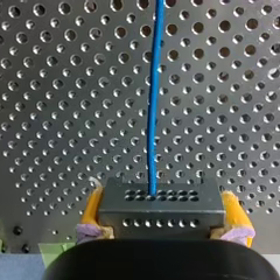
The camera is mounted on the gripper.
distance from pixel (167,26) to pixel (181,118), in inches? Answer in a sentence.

Taking depth into account, pixel (167,26) and pixel (181,118) are 3.2 inches apart.

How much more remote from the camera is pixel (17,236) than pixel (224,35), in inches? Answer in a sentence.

In this image, pixel (17,236) is behind pixel (224,35) by roughly 5.9 inches.

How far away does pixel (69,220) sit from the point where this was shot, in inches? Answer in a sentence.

In camera coordinates, pixel (69,220) has a depth of 15.6 inches.

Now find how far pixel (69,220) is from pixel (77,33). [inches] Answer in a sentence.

The real-world distance between pixel (77,33) and pixel (69,220) is approximately 8.3 inches.

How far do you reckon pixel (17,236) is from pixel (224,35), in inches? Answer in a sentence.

The straight-line distance between pixel (17,236) and pixel (224,35) is 12.7 inches.

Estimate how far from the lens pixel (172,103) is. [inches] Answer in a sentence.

The distance between the camera and pixel (172,103) comes out to 12.0 inches.

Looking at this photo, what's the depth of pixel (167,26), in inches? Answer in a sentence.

In this image, the depth of pixel (167,26) is roughly 10.7 inches.

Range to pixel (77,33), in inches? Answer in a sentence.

Pixel (77,33) is at a depth of 11.1 inches.

